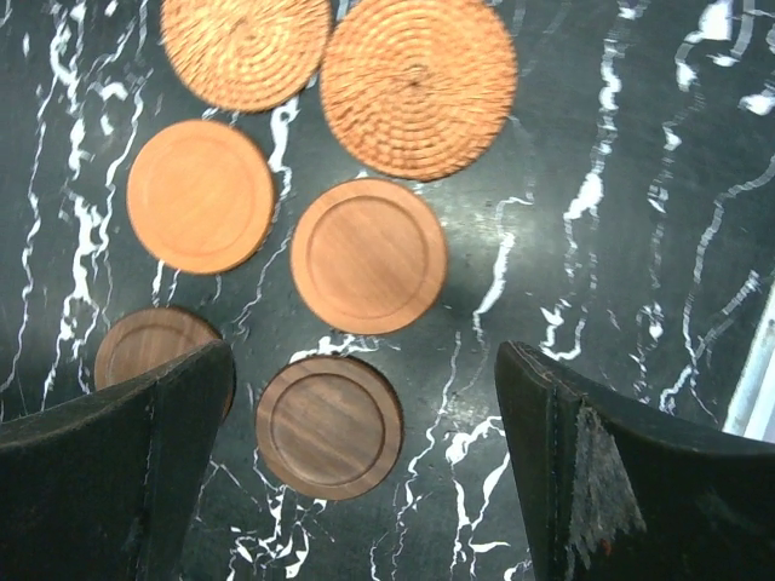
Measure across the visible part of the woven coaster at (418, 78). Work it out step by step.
Real size ≈ 10.7 cm
Edges: (321, 90), (515, 90)
Size in pixels = 515 - 321 = 194 px
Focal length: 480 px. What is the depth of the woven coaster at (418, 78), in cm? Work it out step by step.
Depth = focal length · real size / size in pixels = 480 · 10.7 / 194 = 26.5 cm
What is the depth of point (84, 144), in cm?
29.0
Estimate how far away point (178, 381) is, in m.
0.11
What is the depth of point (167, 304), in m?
0.29
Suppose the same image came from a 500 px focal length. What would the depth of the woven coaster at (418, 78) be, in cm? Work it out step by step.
Depth = focal length · real size / size in pixels = 500 · 10.7 / 194 = 27.6 cm
